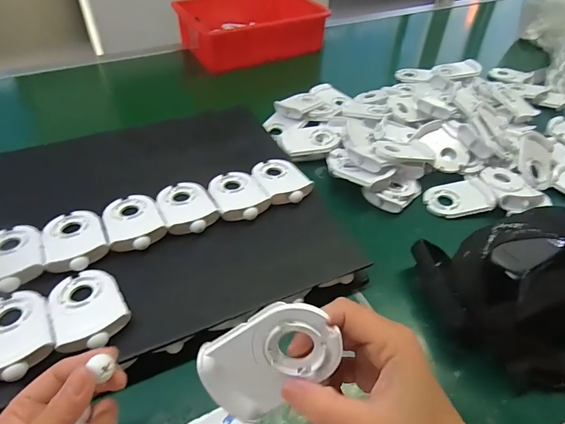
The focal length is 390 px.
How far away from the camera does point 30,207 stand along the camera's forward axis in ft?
1.747

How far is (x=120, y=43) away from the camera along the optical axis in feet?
4.132

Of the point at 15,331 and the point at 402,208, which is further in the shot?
the point at 402,208

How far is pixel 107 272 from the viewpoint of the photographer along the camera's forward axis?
38.5cm

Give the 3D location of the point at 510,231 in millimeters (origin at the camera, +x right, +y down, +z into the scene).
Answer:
(218, 18, 375)

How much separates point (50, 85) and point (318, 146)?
5.365 ft

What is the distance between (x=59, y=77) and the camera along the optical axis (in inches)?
67.67

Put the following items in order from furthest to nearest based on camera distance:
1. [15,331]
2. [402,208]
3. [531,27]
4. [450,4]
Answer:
[450,4], [531,27], [402,208], [15,331]

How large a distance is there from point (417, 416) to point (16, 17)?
2.064 meters

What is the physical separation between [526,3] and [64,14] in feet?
6.063

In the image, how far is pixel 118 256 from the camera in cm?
40.3

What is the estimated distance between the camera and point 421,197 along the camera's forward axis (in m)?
0.531

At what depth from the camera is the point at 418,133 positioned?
58.0cm

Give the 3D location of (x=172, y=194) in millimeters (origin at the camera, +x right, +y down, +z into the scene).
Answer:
(-132, -21, 470)

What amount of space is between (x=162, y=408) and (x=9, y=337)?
140 mm

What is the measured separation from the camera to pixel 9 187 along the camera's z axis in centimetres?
51.6

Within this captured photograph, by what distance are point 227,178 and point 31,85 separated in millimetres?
1673

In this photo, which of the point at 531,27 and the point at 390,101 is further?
the point at 531,27

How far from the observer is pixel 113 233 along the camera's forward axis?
41.3 cm

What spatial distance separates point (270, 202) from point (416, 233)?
180 mm

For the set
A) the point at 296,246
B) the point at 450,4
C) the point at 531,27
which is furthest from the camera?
the point at 450,4

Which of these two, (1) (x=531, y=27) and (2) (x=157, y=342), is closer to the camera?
(2) (x=157, y=342)

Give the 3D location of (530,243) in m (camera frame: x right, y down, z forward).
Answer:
(0.266, 0.034, 0.422)
